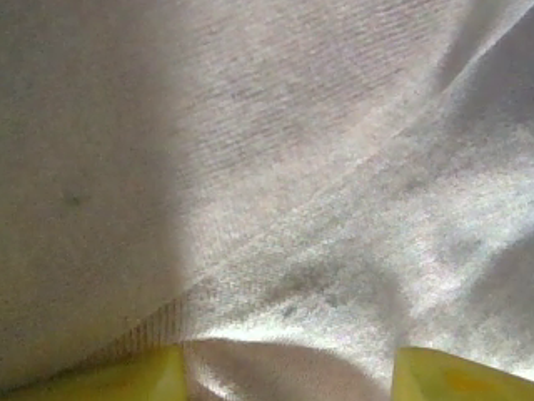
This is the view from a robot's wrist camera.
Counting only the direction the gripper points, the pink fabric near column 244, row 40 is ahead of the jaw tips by 13 mm.
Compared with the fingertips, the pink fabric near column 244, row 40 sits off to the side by 6 mm left.
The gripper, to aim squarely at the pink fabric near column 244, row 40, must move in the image up.
